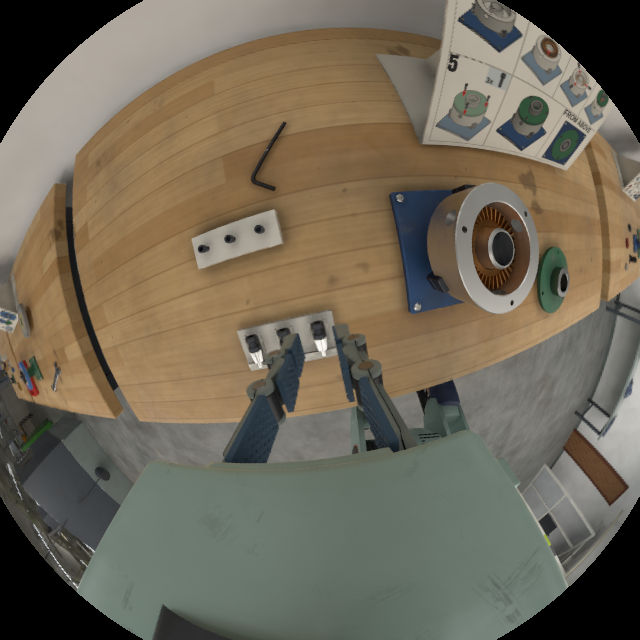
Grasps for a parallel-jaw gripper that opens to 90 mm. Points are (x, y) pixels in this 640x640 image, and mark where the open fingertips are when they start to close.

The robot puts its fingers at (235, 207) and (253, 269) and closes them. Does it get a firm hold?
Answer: Yes

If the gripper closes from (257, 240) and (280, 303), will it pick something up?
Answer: No

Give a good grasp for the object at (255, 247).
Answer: [[231, 216], [243, 264]]

